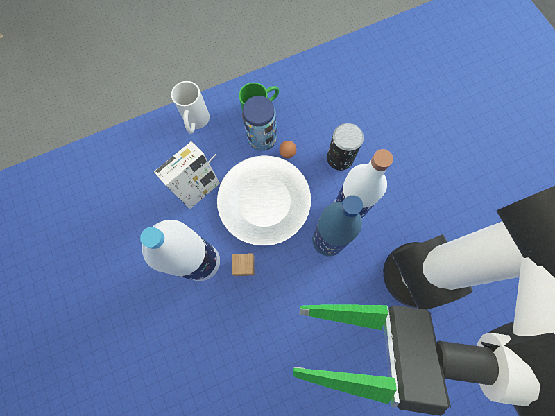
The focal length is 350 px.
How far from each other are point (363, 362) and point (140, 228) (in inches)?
23.13

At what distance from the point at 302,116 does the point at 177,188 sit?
0.38m

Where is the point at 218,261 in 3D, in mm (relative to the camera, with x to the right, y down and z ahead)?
(-133, 121, 778)

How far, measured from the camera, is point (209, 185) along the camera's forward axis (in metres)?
0.81

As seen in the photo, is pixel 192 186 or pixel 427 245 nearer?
pixel 427 245

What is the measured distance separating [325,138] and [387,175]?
0.590 ft

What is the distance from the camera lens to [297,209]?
0.82m

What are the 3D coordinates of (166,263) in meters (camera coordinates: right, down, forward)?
(-0.176, 0.088, 0.548)

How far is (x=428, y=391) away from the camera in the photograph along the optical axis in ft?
1.36

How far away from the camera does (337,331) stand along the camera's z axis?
2.476ft

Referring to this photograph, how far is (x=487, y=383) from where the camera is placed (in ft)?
1.43

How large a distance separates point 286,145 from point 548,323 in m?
0.59

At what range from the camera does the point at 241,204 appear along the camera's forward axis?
32.70 inches

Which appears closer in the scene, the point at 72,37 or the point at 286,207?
the point at 286,207

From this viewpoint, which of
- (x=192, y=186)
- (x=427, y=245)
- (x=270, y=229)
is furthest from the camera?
(x=270, y=229)

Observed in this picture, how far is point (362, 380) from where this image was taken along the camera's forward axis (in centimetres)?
41.8

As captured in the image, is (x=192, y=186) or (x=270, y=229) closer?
(x=192, y=186)

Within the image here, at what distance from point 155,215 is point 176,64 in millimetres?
1107

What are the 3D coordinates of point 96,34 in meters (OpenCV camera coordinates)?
(-0.896, -0.862, 1.722)

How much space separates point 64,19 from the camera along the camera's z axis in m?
1.75

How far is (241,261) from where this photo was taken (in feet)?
2.48

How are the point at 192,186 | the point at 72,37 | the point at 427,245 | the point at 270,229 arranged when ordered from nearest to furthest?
the point at 427,245, the point at 192,186, the point at 270,229, the point at 72,37

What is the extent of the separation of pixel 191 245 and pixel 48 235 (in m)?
0.48
